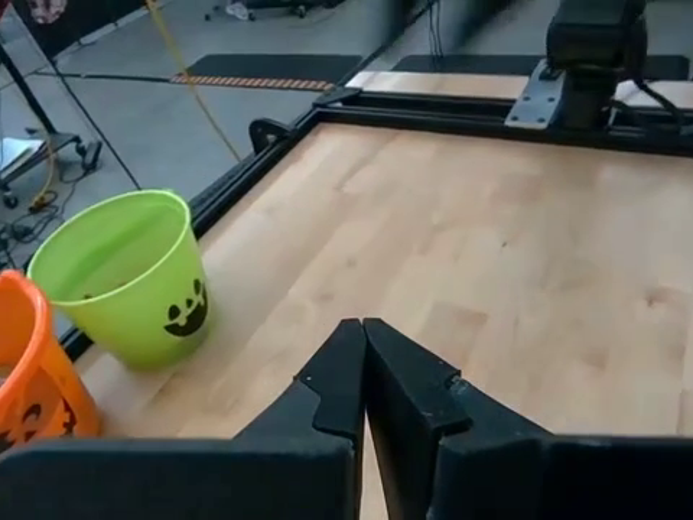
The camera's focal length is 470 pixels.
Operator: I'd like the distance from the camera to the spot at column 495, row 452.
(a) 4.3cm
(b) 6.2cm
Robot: a
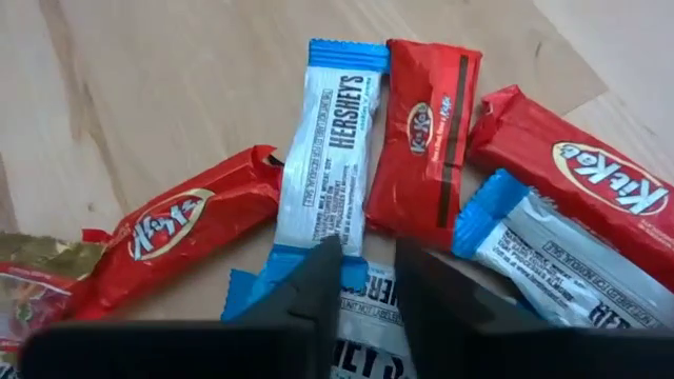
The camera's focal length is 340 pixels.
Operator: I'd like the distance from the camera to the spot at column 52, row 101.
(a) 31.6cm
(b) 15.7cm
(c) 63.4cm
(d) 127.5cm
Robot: b
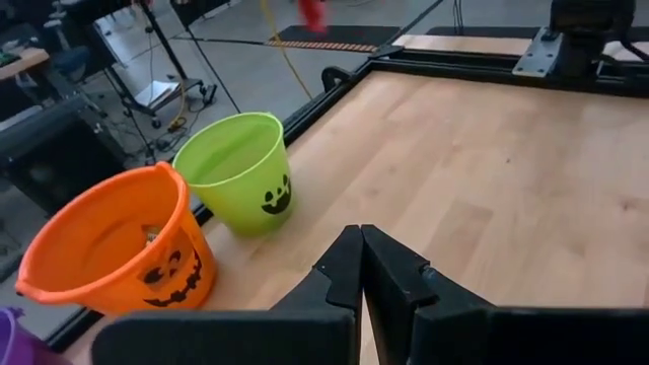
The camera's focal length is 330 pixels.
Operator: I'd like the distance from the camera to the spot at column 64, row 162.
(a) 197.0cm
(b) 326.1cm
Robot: a
